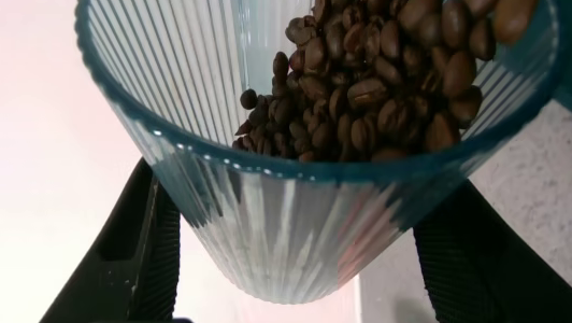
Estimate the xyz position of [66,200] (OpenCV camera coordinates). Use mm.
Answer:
(-285, 51, 429)

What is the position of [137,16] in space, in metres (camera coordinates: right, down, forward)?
(-0.036, -0.035, 0.082)

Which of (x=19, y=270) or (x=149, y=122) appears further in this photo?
(x=19, y=270)

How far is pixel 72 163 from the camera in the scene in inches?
16.49

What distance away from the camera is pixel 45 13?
371 millimetres

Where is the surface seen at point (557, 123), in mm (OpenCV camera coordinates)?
(156, -22, 209)

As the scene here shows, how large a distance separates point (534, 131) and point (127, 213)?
240mm

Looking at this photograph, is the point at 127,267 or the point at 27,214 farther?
the point at 27,214

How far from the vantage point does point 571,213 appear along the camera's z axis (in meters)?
0.219

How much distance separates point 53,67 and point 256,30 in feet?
1.244

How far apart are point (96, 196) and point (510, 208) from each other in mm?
448

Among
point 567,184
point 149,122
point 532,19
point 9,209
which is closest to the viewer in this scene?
point 149,122

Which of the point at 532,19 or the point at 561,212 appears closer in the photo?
the point at 532,19

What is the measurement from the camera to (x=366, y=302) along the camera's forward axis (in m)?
0.629

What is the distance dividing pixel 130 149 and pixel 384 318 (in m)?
0.468

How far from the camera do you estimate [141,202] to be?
84mm

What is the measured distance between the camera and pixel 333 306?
2.107 ft

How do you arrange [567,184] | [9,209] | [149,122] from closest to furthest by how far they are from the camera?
1. [149,122]
2. [567,184]
3. [9,209]

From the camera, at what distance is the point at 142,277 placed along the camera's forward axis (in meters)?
0.069

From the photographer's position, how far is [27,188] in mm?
411

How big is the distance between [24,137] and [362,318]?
24.76 inches

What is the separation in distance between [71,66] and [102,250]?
1.321 ft

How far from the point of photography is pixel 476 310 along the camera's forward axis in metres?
0.075
